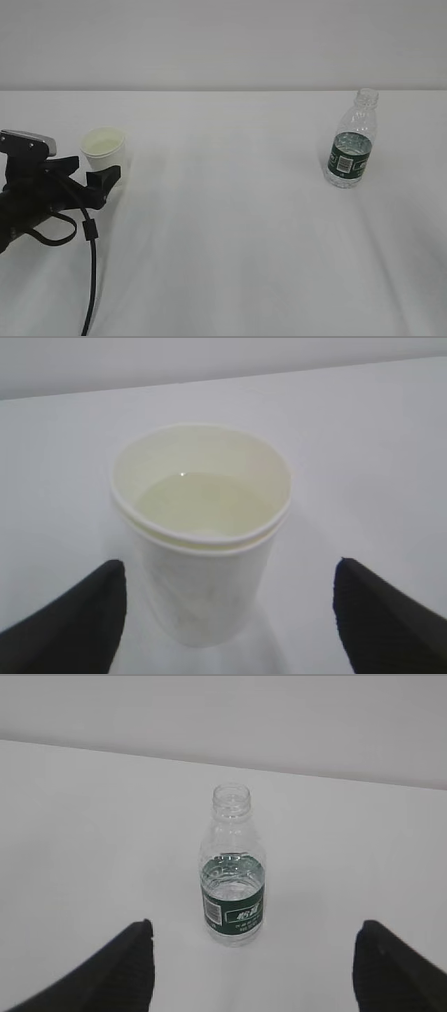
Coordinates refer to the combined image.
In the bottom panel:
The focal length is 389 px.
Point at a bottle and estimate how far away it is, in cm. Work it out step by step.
Location: (232, 871)
Edge pixels: (199, 864), (265, 864)
Size in the image = 265 − 199 = 66 px
Physical size ≈ 5.8 cm
Depth = focal length × physical size / size in the image = 389 × 5.8 / 66 = 34.2 cm
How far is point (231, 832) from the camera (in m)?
0.314
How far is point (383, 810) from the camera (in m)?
0.559
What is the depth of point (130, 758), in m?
0.637
